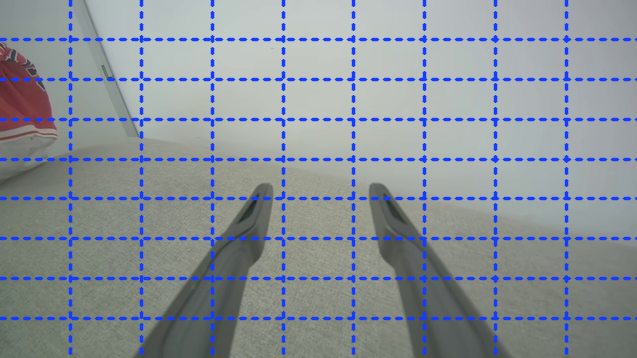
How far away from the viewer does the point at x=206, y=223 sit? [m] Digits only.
0.260
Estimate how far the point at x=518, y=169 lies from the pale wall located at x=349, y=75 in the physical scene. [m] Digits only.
0.322
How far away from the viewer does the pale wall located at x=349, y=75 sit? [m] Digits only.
0.426
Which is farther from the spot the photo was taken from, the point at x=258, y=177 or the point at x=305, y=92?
point at x=305, y=92
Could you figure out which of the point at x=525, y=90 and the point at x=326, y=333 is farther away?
point at x=525, y=90
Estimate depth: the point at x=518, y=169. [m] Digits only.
0.387
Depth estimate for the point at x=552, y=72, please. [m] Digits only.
0.316
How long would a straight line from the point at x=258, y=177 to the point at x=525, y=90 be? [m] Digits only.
0.403
